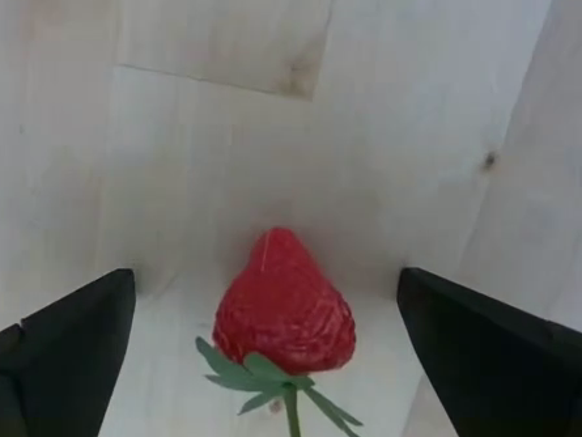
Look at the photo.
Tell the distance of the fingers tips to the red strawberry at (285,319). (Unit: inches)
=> The gap from the gripper tips to the red strawberry at (285,319) is around 1.0 inches.
